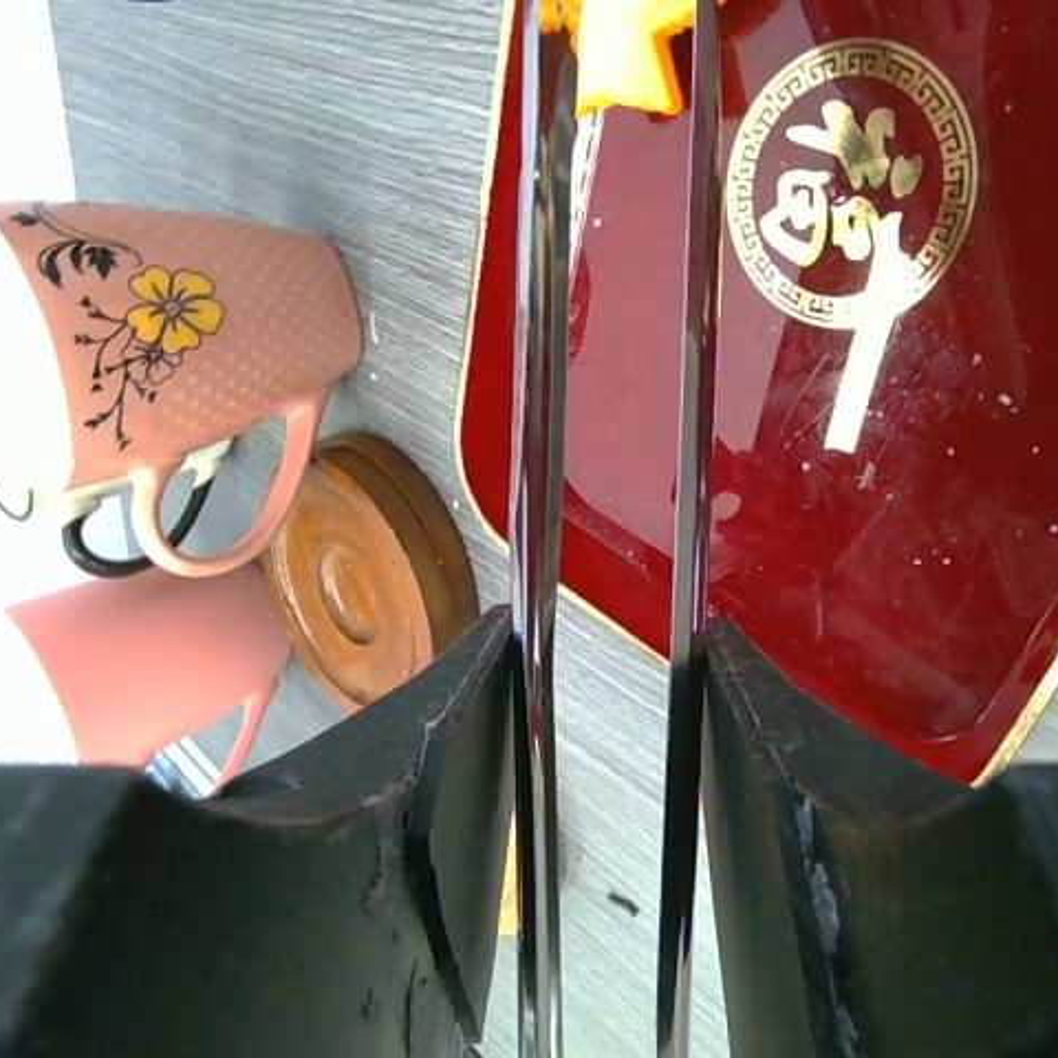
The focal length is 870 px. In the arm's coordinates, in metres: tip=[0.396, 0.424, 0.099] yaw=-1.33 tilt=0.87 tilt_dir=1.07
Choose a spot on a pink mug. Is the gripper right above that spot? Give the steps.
Pink mug: at (109, 340)
Going straight down, the gripper lands at: (822, 527)
Error right in the image ≈ -0.164 m
Error up in the image ≈ 0.038 m
Image right, in the arm's axes = (cos(yaw), sin(yaw)) = (cos(-1.33), sin(-1.33)) = (0.238, -0.971)
Image up, in the arm's axes = (-sin(yaw), cos(yaw)) = (0.971, 0.238)
Move = error right × image right + error up × image up = -0.164 × (0.238, -0.971) + 0.038 × (0.971, 0.238) = (-0.002, 0.168) m
Goal = tip + move = (0.396, 0.424) + (-0.002, 0.168) = (0.394, 0.592) m
Length of the move = √((-0.002)² + 0.168²) = 0.168 m
Lined up (within 0.02 m)? 0.168 ≥ 0.02, so no
